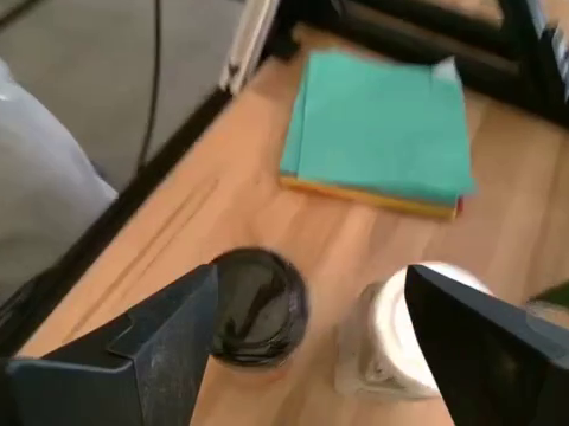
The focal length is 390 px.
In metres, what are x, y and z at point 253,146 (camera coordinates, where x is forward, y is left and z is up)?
(0.303, 0.025, 0.053)

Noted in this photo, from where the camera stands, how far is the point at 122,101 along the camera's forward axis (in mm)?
1382

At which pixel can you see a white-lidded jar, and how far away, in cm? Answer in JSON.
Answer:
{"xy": [391, 331], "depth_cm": 13.5}

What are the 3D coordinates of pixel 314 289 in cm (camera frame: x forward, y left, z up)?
(25.0, -2.0, -5.0)

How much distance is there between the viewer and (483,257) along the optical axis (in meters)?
0.265

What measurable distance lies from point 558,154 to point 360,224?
17.9cm

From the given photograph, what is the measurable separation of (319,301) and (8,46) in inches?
72.55

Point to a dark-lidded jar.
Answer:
(255,304)

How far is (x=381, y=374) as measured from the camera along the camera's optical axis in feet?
0.481

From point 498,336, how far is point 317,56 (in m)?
0.303

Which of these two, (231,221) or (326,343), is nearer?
(326,343)

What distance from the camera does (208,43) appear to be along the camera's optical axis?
1.526 m

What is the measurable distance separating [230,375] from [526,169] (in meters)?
0.268

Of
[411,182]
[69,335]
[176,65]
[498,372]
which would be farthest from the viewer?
[176,65]

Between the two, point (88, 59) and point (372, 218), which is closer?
point (372, 218)

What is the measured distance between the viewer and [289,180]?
281 millimetres

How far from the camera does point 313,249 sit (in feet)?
0.864

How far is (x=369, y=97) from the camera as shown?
0.307 m

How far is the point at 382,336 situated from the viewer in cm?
13.7
